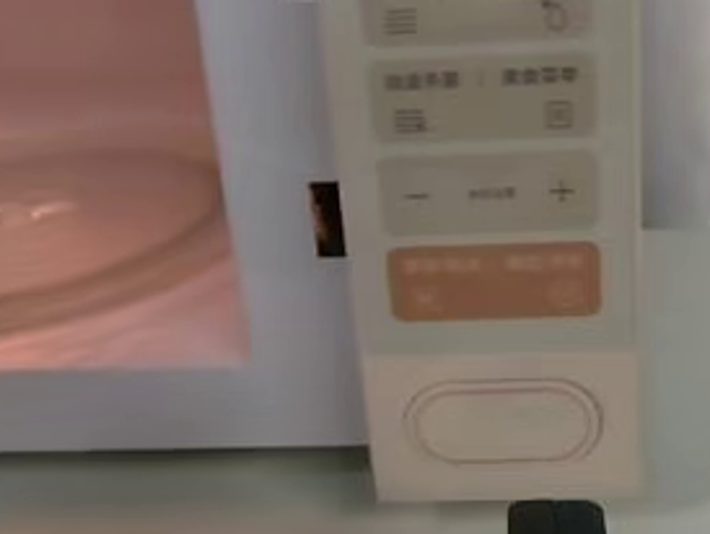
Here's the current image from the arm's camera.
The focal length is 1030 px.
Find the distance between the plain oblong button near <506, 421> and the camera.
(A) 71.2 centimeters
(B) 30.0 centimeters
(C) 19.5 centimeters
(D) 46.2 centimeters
B
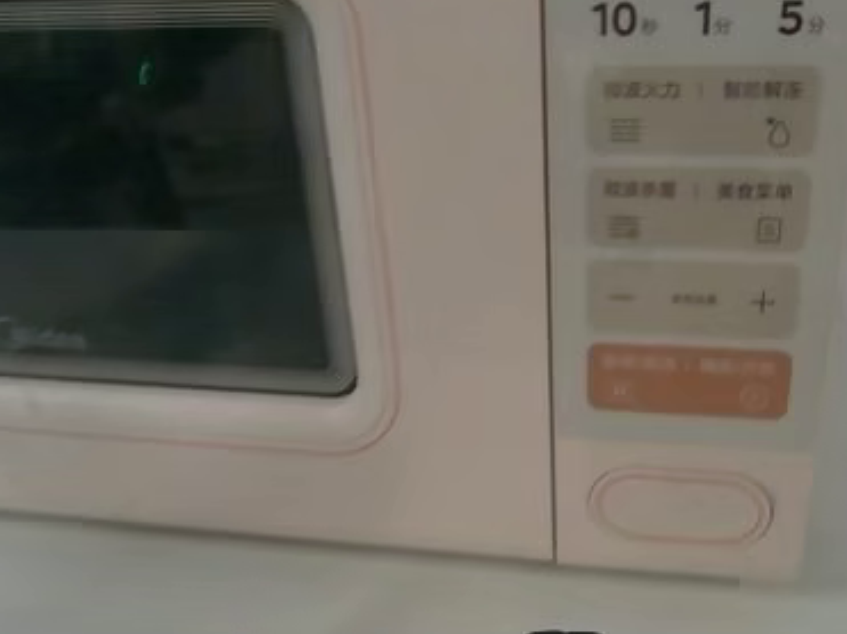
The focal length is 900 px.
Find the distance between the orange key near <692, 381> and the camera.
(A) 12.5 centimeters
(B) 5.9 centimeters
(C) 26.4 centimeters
C
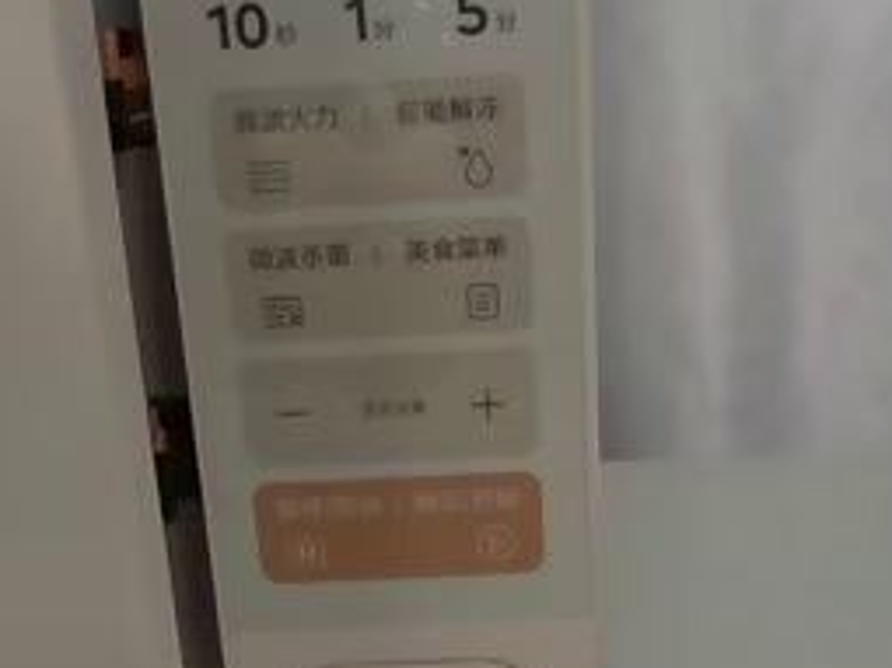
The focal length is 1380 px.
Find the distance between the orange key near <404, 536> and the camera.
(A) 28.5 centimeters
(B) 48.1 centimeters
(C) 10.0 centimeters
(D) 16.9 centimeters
A
